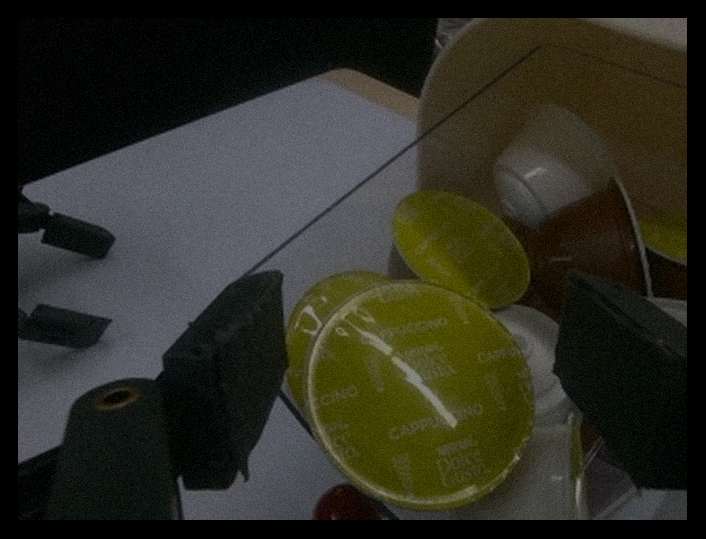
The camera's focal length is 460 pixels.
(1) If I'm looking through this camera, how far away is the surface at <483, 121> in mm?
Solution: 171 mm.
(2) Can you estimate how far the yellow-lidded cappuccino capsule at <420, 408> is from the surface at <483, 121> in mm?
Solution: 118 mm.
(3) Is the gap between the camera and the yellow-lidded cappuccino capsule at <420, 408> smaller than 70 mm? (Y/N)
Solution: N.
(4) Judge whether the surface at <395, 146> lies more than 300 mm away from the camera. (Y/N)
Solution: Y.
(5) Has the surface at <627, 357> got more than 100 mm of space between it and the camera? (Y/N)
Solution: N.
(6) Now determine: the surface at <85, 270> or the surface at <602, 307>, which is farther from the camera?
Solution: The surface at <85, 270>.
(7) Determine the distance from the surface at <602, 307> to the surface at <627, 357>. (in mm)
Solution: 10 mm.
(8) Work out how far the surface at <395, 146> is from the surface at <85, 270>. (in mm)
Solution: 286 mm.
